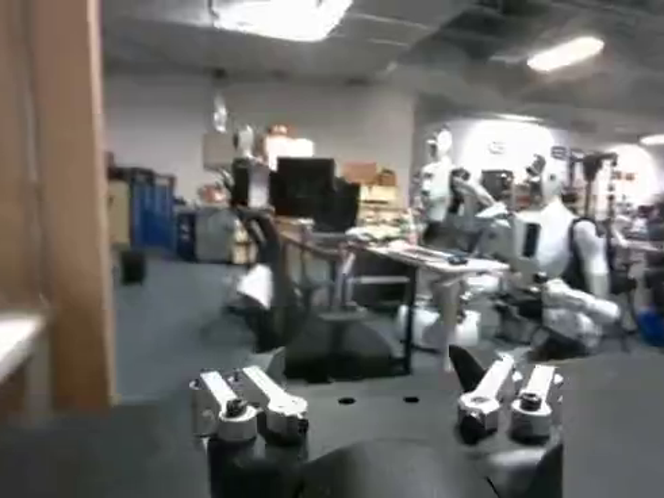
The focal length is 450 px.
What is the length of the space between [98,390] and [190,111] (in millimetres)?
6508

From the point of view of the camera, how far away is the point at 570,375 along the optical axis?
2.166 ft

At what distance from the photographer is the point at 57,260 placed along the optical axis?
1158 millimetres

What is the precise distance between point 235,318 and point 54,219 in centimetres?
263.8

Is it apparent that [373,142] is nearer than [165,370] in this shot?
No

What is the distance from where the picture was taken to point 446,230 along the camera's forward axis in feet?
7.171

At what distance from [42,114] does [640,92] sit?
8.054m

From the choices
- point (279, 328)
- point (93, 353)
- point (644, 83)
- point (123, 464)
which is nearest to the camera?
point (123, 464)

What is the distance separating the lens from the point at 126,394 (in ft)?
7.673

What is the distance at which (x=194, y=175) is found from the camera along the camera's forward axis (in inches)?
274.24

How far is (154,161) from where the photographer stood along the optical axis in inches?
268.27

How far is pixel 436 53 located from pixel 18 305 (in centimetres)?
720.4

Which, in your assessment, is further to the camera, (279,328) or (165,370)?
(165,370)

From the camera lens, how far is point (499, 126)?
23.053 feet

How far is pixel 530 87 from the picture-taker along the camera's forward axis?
697.6 cm

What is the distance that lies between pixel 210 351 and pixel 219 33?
4351mm

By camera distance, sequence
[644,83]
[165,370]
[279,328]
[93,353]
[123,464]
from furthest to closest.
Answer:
[644,83]
[165,370]
[279,328]
[93,353]
[123,464]

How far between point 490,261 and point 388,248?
1.657ft

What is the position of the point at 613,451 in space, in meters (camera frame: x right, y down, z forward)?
(0.307, 0.220, 0.471)

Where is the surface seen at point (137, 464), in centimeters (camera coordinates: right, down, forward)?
(-19.5, 21.7, 45.3)

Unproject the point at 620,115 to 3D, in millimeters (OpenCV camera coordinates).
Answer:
(4495, -2077, 6749)

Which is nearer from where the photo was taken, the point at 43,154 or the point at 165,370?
the point at 43,154

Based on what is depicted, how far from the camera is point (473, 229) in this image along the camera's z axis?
1.998m
